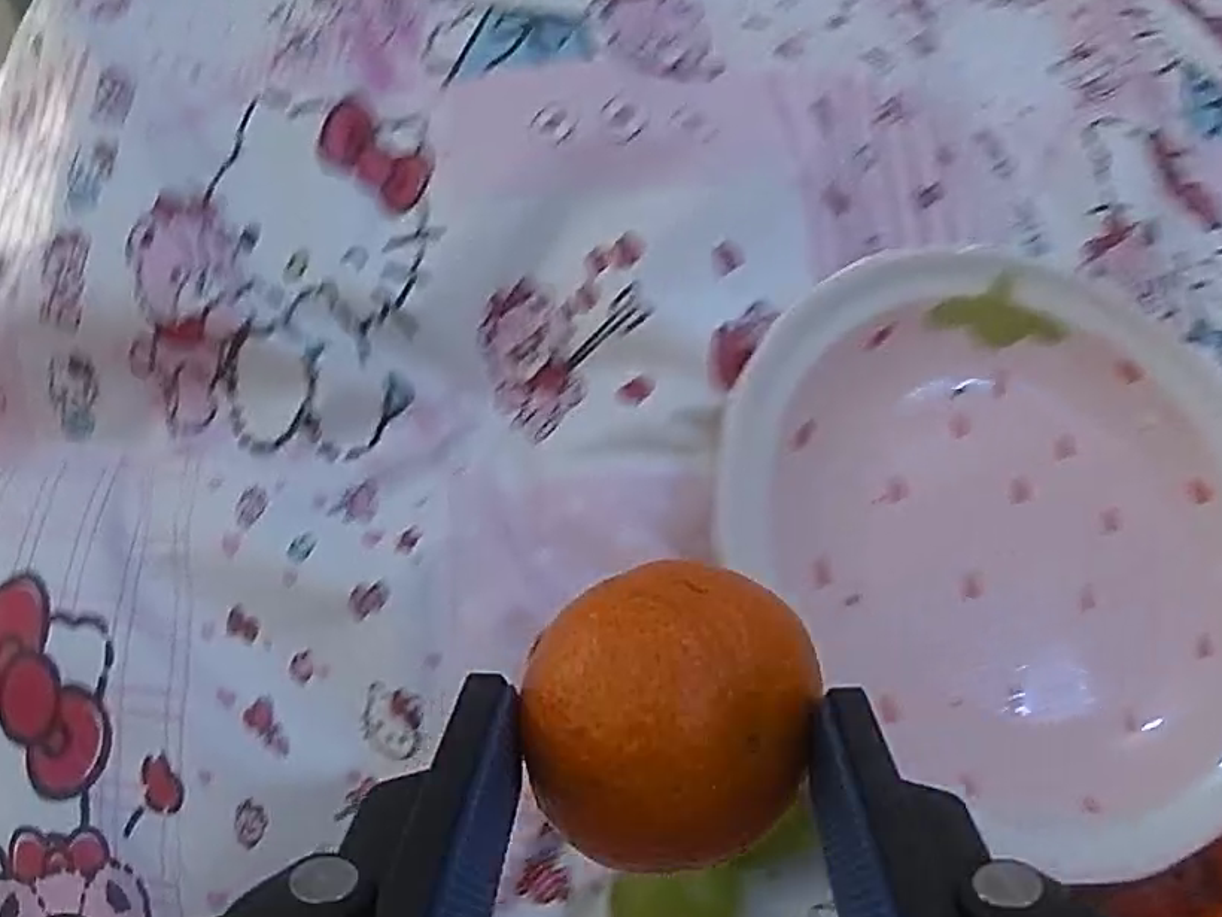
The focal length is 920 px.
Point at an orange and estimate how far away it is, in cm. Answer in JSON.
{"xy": [675, 680], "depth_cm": 11.1}
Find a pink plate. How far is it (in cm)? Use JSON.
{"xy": [1024, 525], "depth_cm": 27.2}
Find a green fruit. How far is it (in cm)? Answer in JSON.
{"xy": [668, 916], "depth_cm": 19.0}
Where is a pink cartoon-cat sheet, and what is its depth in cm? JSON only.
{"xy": [526, 8], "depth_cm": 30.8}
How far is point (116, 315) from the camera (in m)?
0.217
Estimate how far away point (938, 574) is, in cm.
26.1
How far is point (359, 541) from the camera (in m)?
0.224
